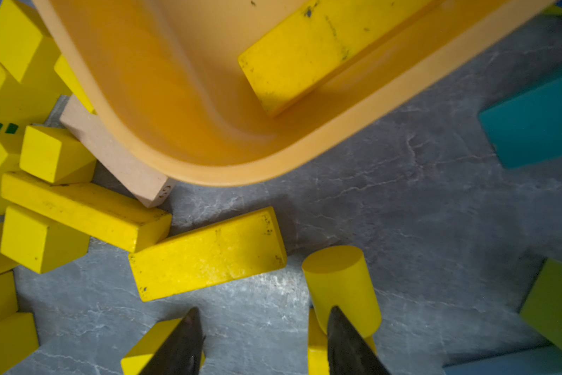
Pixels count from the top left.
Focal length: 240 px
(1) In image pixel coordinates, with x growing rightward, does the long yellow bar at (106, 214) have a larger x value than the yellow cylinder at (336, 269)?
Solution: no
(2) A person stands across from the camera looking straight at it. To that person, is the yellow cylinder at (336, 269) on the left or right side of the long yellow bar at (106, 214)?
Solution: left
